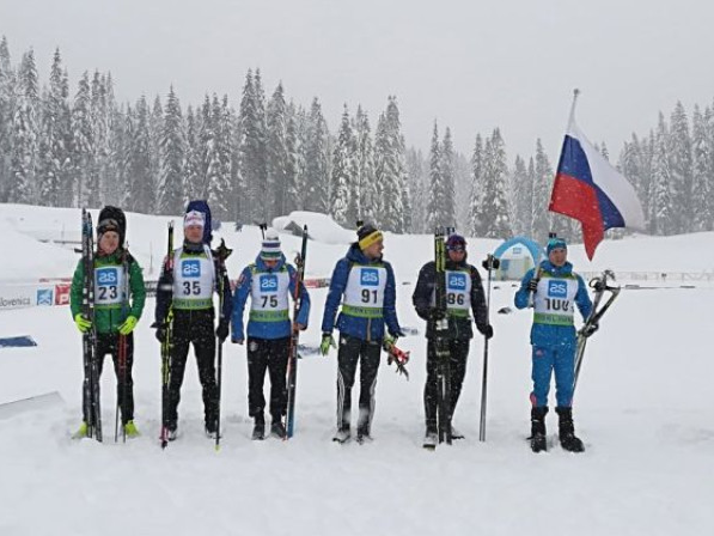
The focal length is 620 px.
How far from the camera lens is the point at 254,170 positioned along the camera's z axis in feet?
211

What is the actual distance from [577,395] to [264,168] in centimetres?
5832

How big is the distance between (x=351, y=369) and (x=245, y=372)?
3793 mm

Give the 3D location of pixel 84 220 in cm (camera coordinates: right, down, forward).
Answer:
(-283, -49, 633)

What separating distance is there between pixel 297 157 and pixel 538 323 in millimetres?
62027

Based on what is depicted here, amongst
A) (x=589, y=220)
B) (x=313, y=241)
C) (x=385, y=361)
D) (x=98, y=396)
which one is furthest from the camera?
(x=313, y=241)

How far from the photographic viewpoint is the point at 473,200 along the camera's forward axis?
251ft

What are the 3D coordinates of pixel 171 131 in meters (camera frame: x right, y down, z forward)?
(-19.61, -14.49, 65.05)

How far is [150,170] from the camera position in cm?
7309

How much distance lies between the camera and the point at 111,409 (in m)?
7.42

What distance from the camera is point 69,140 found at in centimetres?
6158

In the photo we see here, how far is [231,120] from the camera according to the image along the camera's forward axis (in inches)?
2865

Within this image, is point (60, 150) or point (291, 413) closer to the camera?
point (291, 413)

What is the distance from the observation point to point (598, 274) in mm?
49645

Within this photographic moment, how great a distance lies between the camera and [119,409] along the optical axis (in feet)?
21.6

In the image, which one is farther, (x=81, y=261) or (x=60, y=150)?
(x=60, y=150)

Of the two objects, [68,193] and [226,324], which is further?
[68,193]

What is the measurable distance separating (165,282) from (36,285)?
1455 centimetres

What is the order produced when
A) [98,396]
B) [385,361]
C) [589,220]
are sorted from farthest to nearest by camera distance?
[385,361] > [589,220] > [98,396]

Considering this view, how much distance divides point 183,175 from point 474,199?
34249mm

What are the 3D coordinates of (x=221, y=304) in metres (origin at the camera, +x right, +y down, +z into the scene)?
(-1.51, 0.41, 6.88)

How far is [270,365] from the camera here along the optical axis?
702cm

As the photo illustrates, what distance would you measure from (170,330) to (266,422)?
1.64 meters
